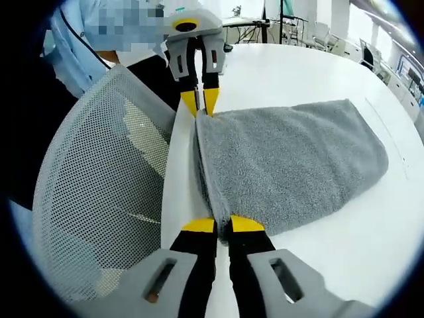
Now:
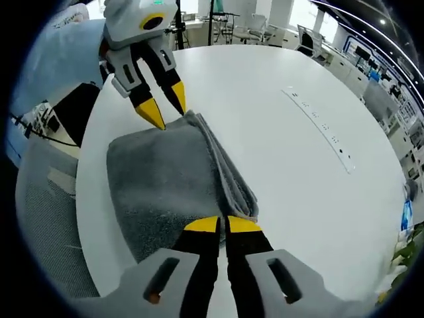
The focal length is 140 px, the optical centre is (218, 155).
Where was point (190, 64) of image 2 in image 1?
[291, 59]
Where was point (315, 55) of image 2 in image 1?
[375, 72]
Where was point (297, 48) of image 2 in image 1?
[360, 62]
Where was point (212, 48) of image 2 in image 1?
[300, 49]
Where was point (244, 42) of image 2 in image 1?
[309, 50]
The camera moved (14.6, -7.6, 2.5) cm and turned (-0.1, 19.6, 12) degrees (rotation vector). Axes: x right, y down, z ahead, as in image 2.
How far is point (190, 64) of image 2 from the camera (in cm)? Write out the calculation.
Match in image 1: (291, 59)
Lens distortion: too large to triangulate
Estimated depth ≈ 40.0 cm
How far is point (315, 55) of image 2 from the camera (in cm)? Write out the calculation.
Match in image 1: (375, 72)
Lens distortion: too large to triangulate
Estimated depth ≈ 141.9 cm
